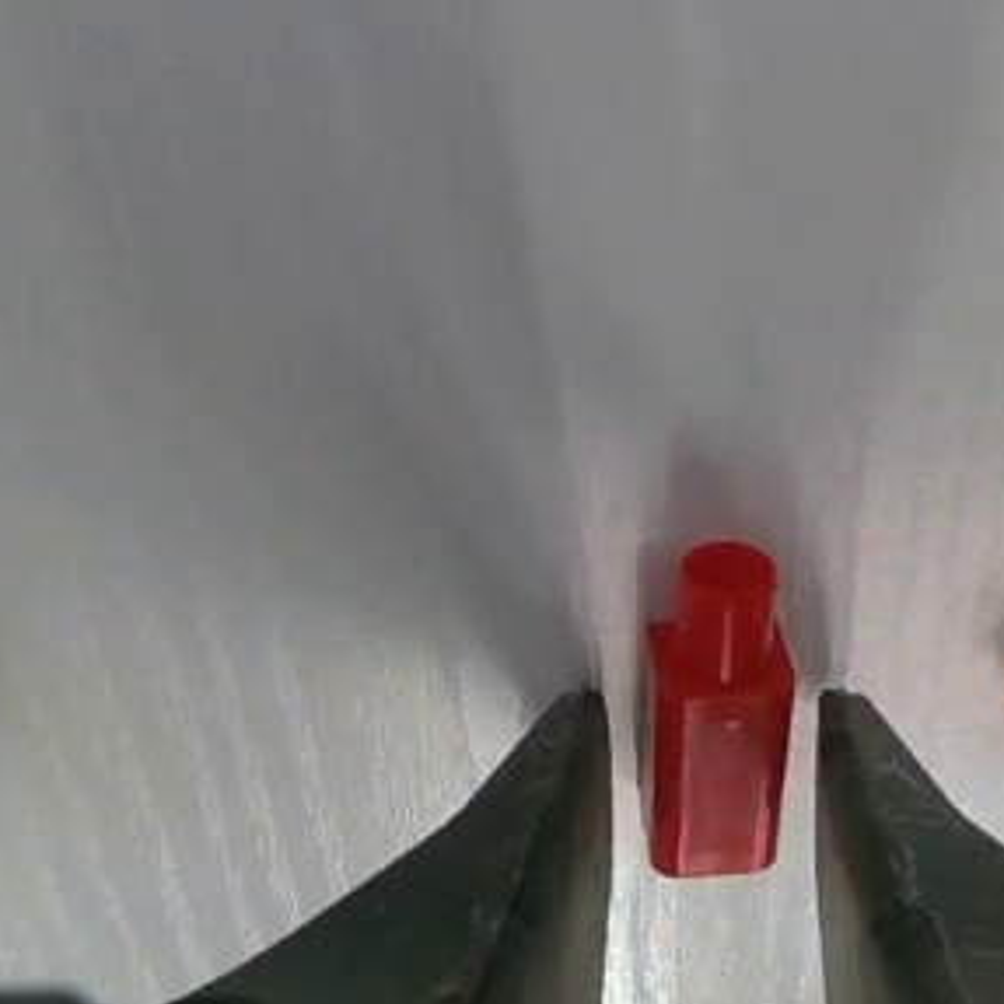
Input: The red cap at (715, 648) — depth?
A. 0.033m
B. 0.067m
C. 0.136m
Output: C. 0.136m
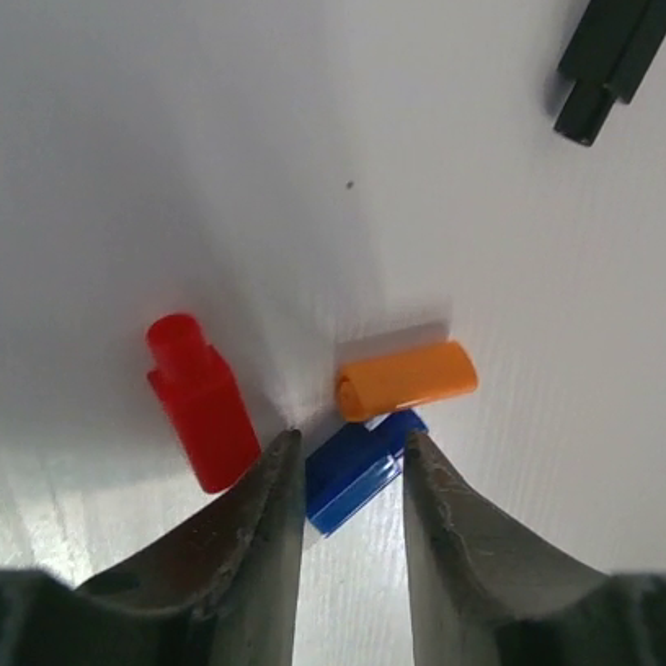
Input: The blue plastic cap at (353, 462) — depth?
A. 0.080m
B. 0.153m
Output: B. 0.153m
